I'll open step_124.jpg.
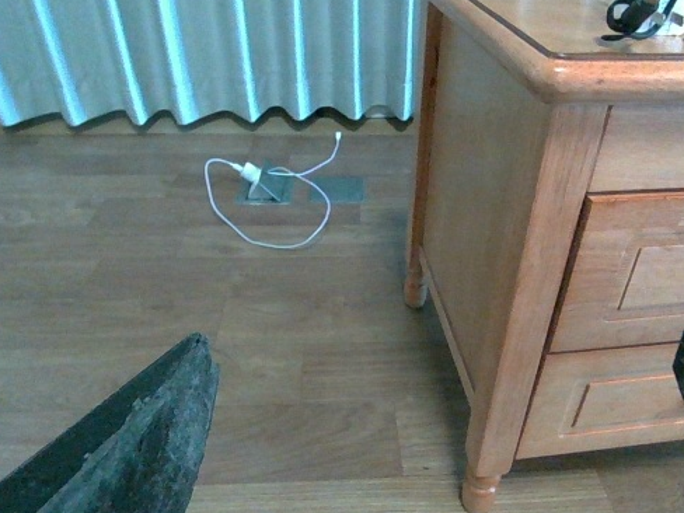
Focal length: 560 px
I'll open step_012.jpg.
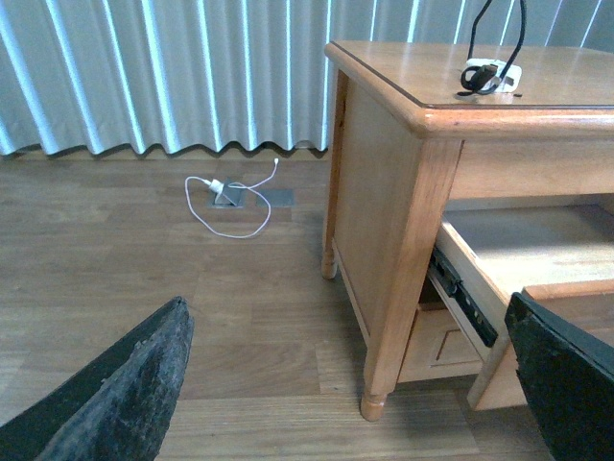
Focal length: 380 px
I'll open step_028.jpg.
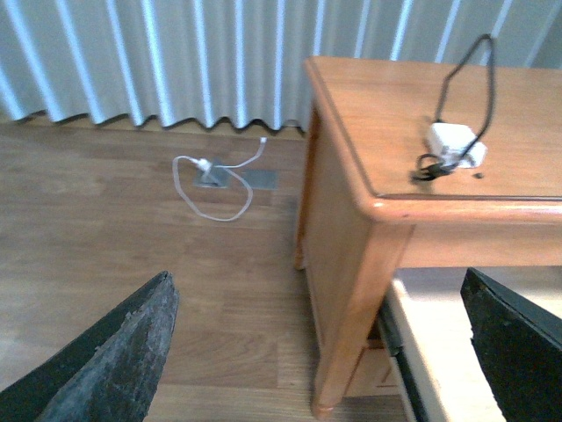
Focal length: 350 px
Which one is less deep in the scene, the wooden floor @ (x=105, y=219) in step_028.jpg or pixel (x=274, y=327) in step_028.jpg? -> Pixel (x=274, y=327) in step_028.jpg
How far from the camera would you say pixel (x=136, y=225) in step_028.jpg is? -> 40.6 in
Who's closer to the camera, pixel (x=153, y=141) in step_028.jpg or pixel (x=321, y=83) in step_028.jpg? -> Pixel (x=321, y=83) in step_028.jpg
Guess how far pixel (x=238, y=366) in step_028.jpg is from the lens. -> 28.1 in
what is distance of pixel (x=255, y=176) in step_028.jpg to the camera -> 50.5 in
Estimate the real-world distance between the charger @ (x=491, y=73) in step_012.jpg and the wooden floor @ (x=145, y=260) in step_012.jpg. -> 35.4 in
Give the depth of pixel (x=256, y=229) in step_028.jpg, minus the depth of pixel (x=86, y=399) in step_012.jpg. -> 38.7 in
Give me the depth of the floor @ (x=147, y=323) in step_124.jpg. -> 36.6 in
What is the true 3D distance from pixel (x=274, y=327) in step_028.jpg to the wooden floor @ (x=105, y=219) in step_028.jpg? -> 24.3 in
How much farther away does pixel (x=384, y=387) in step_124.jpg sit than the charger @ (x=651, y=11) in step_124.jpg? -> 18.7 in
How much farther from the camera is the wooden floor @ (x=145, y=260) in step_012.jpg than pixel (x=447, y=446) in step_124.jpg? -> 11.0 in
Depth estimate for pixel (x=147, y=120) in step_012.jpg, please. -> 57.5 in
